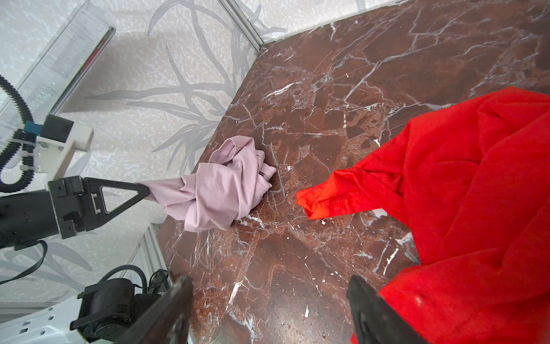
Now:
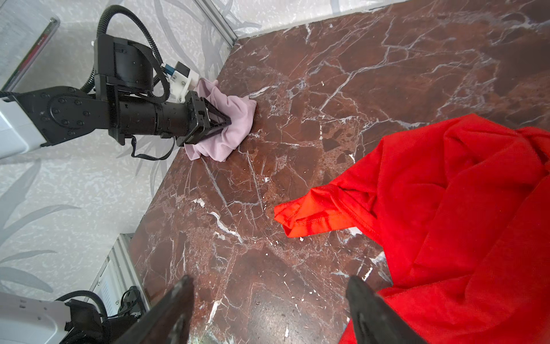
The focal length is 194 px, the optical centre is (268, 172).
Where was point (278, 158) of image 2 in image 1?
[300, 147]
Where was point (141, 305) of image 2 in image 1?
[166, 285]
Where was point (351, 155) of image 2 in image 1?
[375, 140]
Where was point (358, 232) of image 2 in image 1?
[383, 214]
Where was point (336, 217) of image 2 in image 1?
[360, 199]
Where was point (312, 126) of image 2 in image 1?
[336, 116]
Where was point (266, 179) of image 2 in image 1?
[289, 167]
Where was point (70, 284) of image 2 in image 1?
[106, 265]
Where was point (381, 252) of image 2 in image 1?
[408, 233]
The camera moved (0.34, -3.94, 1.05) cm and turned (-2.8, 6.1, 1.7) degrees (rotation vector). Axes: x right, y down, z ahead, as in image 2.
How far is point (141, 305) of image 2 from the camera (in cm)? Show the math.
Same point in image 1: (166, 285)
Lens distortion: small, but non-square pixels can throw off triangulation
Depth by eye ≈ 43.7 cm
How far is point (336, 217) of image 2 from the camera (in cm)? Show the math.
Same point in image 1: (360, 199)
Lens distortion: small
With the camera's turn undone = (360, 199) rotated by (2.8, -6.1, -1.7) degrees = (336, 186)
Parallax in y = 186 - 217 = -31 px
Pixels from centre = 186 - 172 = 14 px
Depth = (focal length * move down - pixels from centre * move ahead) / parallax = (194 * (-3.94) - 14 * 1.05) / (-31) = (-764.36 - 14.7) / (-31) = -779.06 / (-31) = 25.1 cm
